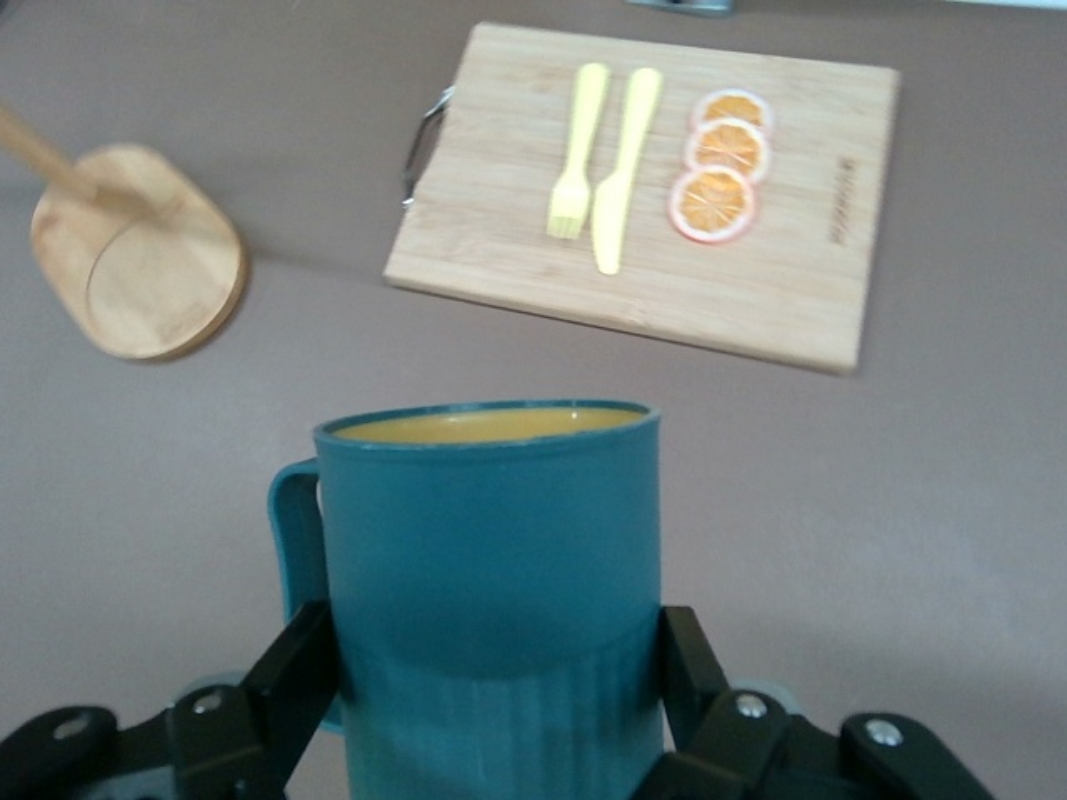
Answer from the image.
Suppose the wooden cutting board at pixel (776, 292) doesn't move. Would the cup have to travel farther from the camera or closer to the camera to reach it? Format: JSON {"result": "farther"}
I need the wooden cutting board at pixel (776, 292) at the cup. Do I move it left or right in the picture? Format: JSON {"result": "left"}
With fingers that open to 230 millimetres, is the wooden cutting board at pixel (776, 292) too wide for the gripper to close around it? Format: JSON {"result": true}
To get the wooden cutting board at pixel (776, 292) to the cup, which way does it have to go in the frame: down or up? Format: JSON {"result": "down"}
